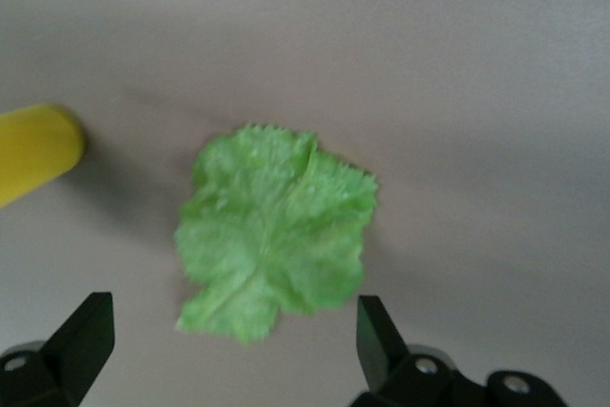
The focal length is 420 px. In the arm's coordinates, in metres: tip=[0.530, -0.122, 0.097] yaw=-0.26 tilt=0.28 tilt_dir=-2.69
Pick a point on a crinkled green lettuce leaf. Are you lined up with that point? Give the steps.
Crinkled green lettuce leaf: pixel (277, 214)
Where the gripper would land: (279, 208)
Error right in the picture ~ -0.001 m
Error up in the picture ~ -0.004 m
Picture right, in the arm's axes = (cos(yaw), sin(yaw)) = (cos(-0.26), sin(-0.26)) = (0.966, -0.257)
Picture up, in the arm's axes = (-sin(yaw), cos(yaw)) = (0.257, 0.966)
Move = error right * picture right + error up * picture up = -0.001 * (0.966, -0.257) + (-0.004) * (0.257, 0.966) = (-0.002, -0.004) m
New position = tip + move = (0.530, -0.122) + (-0.002, -0.004) = (0.528, -0.126) m
Distance to move = sqrt((-0.002)**2 + (-0.004)**2) = 0.004 m
Lined up (within 0.02 m)? 0.004 < 0.02, so yes
